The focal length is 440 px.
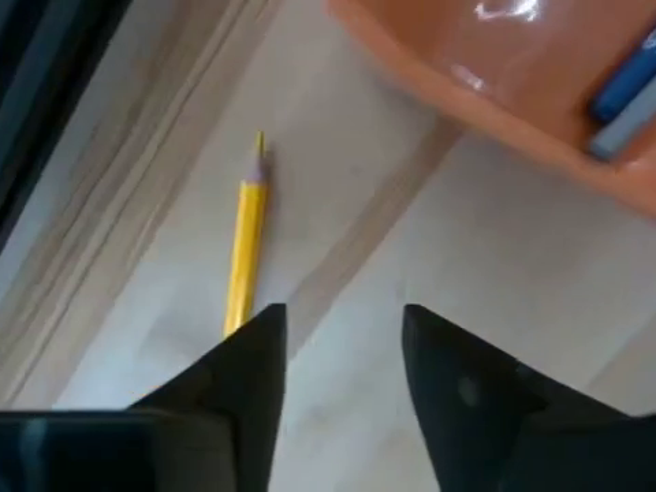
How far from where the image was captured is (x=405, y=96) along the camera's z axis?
0.12 metres

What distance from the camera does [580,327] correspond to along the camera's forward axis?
144mm

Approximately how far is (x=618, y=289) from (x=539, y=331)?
27 millimetres

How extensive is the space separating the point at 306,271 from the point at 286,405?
4.8 cm

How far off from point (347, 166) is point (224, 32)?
0.162 feet

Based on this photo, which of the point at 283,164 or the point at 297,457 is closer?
the point at 283,164

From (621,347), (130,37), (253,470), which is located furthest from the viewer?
(621,347)

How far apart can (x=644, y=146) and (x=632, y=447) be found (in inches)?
4.63

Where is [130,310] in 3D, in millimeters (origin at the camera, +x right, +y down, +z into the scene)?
(-63, 21, 138)

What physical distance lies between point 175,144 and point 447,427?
101 millimetres

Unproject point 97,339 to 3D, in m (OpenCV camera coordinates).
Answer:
(-0.075, 0.030, 0.140)

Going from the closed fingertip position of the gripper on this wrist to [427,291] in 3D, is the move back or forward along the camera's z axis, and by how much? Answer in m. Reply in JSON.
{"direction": "forward", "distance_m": 0.029}

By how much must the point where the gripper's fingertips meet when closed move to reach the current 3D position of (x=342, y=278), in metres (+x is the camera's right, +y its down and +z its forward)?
(-0.002, -0.010, 0.027)

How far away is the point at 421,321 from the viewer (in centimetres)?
9.2

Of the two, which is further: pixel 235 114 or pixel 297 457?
pixel 297 457

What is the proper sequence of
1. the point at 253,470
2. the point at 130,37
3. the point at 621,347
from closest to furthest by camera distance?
the point at 253,470
the point at 130,37
the point at 621,347

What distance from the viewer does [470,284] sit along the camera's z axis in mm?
139

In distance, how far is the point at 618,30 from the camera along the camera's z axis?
122 mm

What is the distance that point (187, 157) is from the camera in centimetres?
12.6

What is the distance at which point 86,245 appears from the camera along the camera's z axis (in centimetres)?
13.2

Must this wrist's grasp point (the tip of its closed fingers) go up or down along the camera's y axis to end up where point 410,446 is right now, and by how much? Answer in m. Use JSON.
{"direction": "down", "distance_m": 0.049}

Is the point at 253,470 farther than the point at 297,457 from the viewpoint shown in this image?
No

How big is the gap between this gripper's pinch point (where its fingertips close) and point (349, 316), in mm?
31

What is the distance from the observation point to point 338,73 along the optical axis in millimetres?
122

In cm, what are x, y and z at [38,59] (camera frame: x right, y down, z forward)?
(-6.8, -4.4, 10.0)

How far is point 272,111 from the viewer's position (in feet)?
0.41
